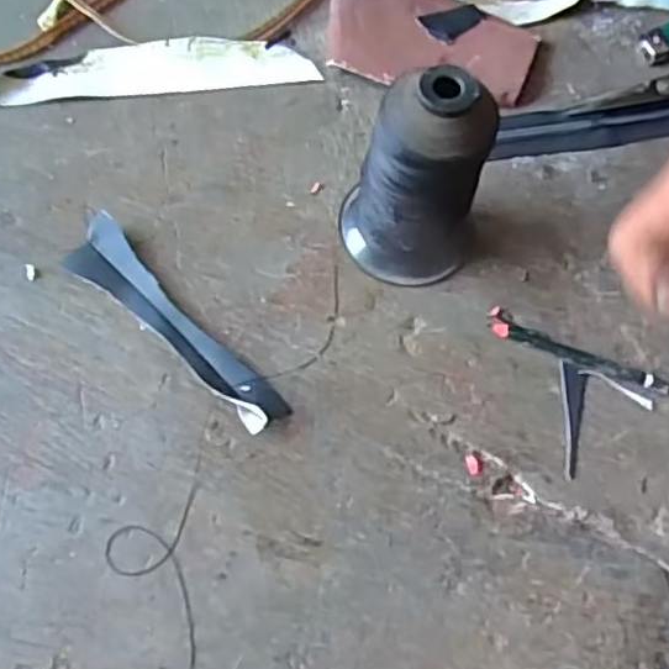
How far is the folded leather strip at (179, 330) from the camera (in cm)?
44.4
